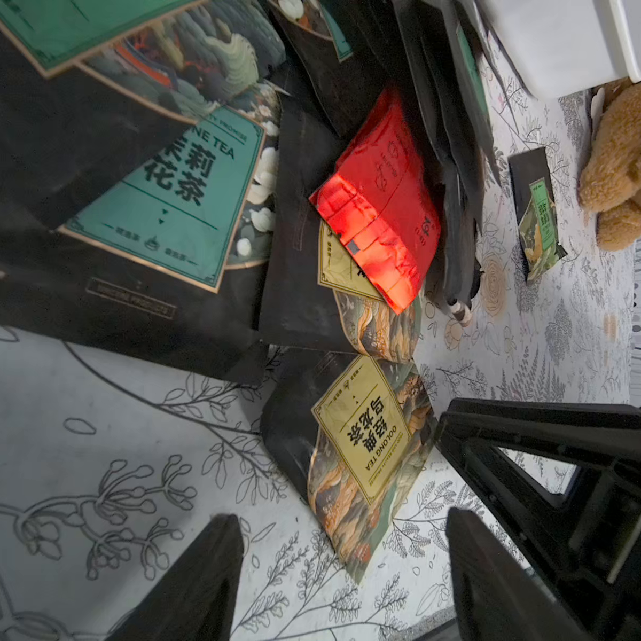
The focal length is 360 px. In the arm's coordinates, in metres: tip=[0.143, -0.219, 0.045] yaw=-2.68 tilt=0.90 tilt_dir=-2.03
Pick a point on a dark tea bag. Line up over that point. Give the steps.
Dark tea bag: at (351, 430)
Spot straight below the gripper: (261, 485)
Gap right in the image ≈ 0.037 m
Gap up in the image ≈ 0.012 m
Image right, in the arm's axes = (cos(yaw), sin(yaw)) = (cos(-2.68), sin(-2.68)) = (-0.895, -0.445)
Image up, in the arm's axes = (-sin(yaw), cos(yaw)) = (0.445, -0.895)
Move = gap right × image right + gap up × image up = 0.037 × (-0.895, -0.445) + 0.012 × (0.445, -0.895) = (-0.028, -0.027) m
Target = tip + move = (0.143, -0.219) + (-0.028, -0.027) = (0.115, -0.246) m
Distance to move = √((-0.028)² + (-0.027)²) = 0.039 m
Lined up to begin with (within 0.02 m)? 0.039 ≥ 0.02, so no
